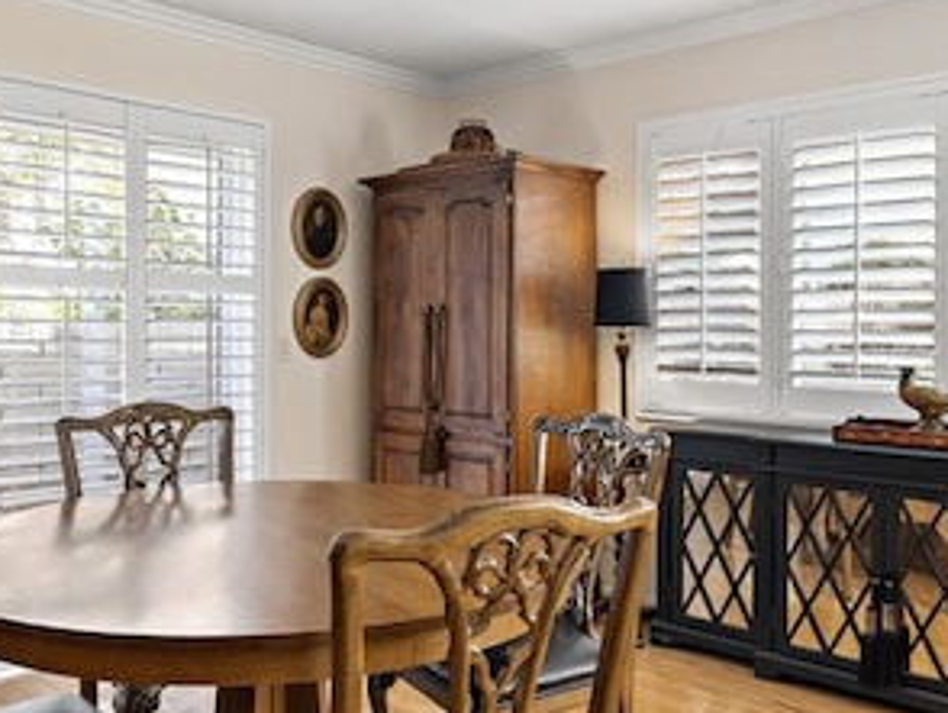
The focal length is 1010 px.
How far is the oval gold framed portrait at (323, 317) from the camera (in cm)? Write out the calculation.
Endpoints: (320, 275), (320, 360)
Actual size ≈ 38.9 cm
Size in pixels = 360 - 275 = 85 px
Depth = focal length · actual size / size in pixels = 1010 · 38.9 / 85 = 462.2 cm
